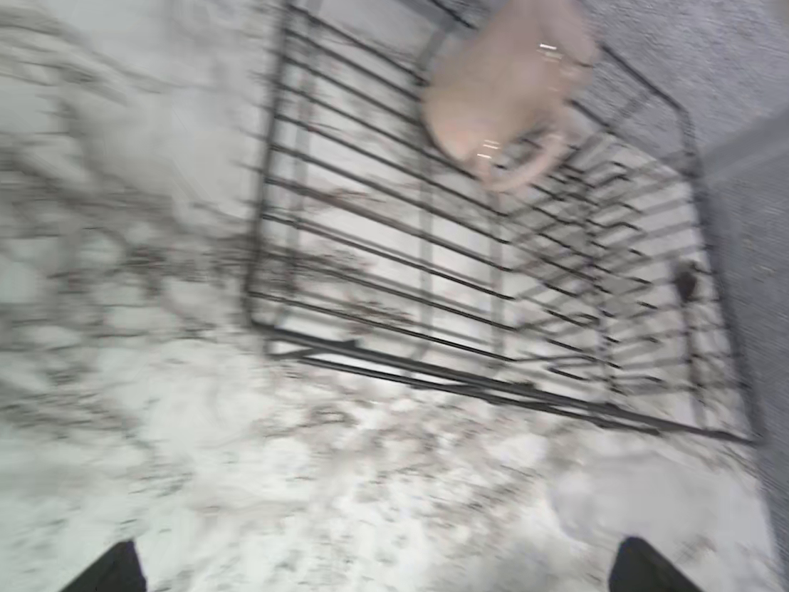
In the left-right direction, the pale pink mug at pixel (x=506, y=80) is displaced from the claw by 10.1 centimetres right.
To be level with the pale pink mug at pixel (x=506, y=80), the gripper must still advance 31.5 centimetres.
On the wrist cam picture, the pale pink mug at pixel (x=506, y=80) is away from where the fingers aim, vertically, by 6.0 centimetres up.
